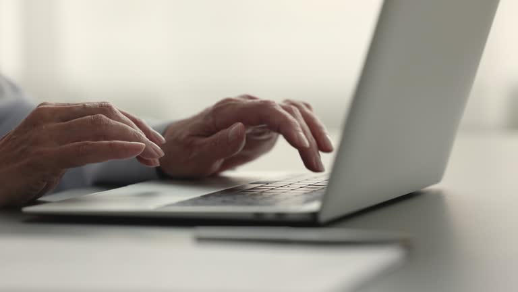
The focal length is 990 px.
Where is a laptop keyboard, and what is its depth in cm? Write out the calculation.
Position in the image: (266, 193)
Endpoints: (170, 205), (326, 185)
Size in pixels = √((326 − 170)² + (205 − 185)²) = 157 px
Real size ≈ 12.0 cm
Depth = focal length × real size / size in pixels = 990 × 12.0 / 157 = 75.7 cm
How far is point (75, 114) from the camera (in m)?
0.770
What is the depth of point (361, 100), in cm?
60.8
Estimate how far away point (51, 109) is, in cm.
77.2
